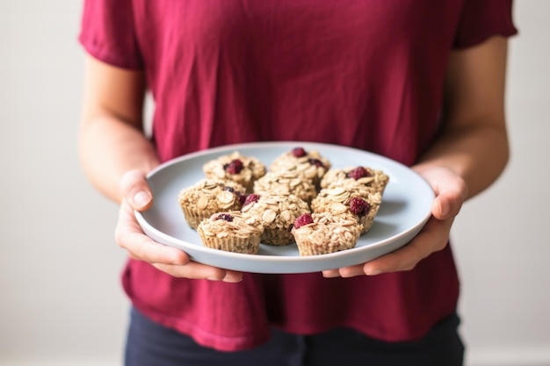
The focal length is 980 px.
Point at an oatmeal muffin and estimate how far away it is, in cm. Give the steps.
Position in the image: (325, 233)
Edges: (293, 235), (361, 230)
Span in pixels = sqrt((361 - 293)^2 + (235 - 230)^2) = 68 px
Real span ≈ 6.0 cm
Depth = focal length * real span / span in pixels = 980 * 6.0 / 68 = 86.5 cm
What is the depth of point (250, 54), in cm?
91.8
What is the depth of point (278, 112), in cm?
95.8
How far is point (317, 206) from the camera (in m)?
0.96
